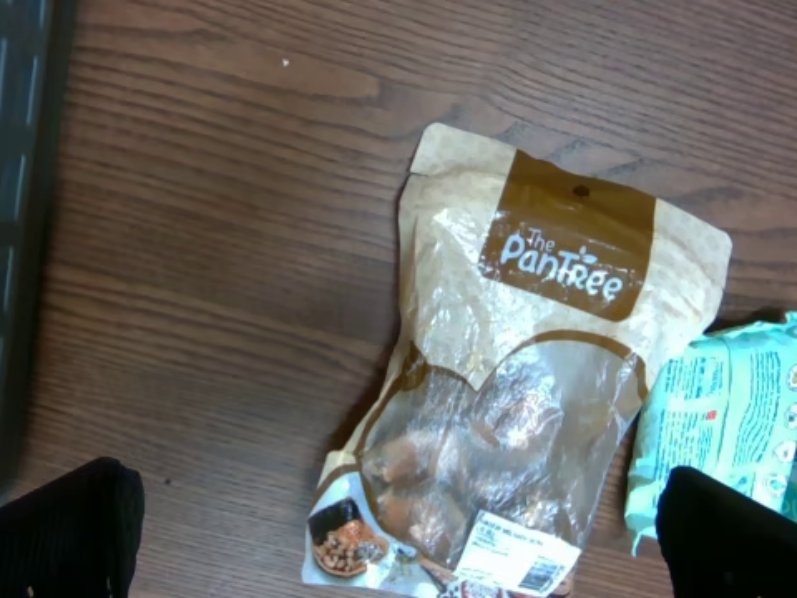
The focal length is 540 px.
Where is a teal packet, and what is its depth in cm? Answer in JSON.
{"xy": [721, 407], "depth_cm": 25.4}
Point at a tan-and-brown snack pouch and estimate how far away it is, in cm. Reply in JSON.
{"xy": [563, 273], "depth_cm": 23.3}
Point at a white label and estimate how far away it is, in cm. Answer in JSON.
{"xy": [515, 558], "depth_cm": 24.9}
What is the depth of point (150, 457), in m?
0.27
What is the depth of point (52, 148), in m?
0.24
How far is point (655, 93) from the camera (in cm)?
25.7
